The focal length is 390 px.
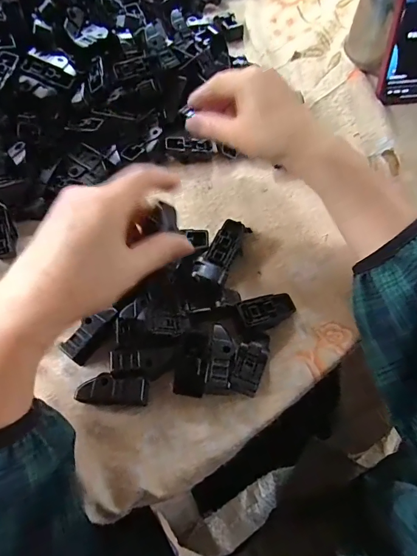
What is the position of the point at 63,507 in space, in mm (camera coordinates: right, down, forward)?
(-90, 143, 242)

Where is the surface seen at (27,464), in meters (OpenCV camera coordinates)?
(-0.095, 0.098, 0.204)

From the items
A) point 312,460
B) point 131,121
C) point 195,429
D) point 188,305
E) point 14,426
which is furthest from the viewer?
point 312,460

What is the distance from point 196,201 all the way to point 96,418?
0.688ft

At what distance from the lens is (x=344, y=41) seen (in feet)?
1.589

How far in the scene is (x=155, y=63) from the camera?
386 millimetres

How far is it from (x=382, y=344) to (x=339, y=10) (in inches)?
18.10

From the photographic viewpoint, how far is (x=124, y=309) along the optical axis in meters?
0.299

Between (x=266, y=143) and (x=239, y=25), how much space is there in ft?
0.899

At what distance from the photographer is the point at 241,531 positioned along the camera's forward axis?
399mm

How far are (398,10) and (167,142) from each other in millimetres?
263

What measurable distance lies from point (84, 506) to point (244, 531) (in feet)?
0.718

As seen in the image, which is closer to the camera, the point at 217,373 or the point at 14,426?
the point at 14,426

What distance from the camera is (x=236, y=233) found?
13.05 inches

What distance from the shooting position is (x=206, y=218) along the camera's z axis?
36.4 centimetres

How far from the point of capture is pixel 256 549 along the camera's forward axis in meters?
0.417

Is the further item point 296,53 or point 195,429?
point 296,53

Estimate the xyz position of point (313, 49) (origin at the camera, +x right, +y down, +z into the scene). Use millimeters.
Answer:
(131, -285, 484)

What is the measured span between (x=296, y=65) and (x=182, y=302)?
34.5 centimetres

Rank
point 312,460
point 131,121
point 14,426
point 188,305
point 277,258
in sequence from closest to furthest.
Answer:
point 14,426 < point 188,305 < point 277,258 < point 131,121 < point 312,460

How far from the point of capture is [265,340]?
0.304 meters

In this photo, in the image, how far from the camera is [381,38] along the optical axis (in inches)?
17.03

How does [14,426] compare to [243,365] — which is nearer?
[14,426]
